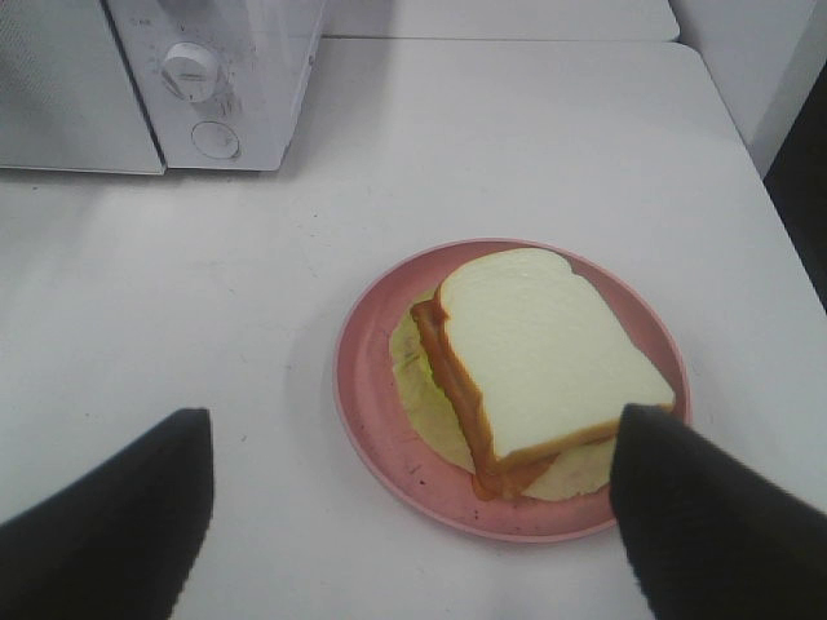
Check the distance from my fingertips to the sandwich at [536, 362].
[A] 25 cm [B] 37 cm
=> [A]
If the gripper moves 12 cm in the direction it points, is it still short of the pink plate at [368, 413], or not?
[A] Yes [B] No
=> [A]
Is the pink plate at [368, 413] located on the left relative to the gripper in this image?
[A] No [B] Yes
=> [B]
